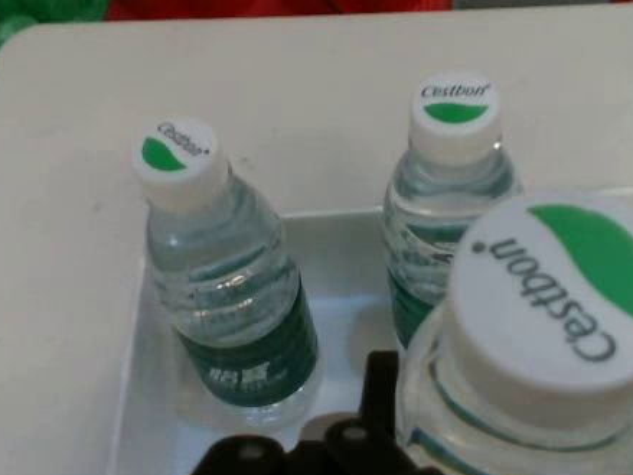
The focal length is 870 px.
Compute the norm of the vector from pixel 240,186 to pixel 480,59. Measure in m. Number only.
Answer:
0.303
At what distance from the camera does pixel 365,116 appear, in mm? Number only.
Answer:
571
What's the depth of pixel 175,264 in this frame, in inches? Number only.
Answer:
13.3
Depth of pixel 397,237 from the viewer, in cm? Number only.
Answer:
35.2
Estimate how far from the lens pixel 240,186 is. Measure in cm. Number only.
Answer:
33.6
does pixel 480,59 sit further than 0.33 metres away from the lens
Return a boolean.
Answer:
true
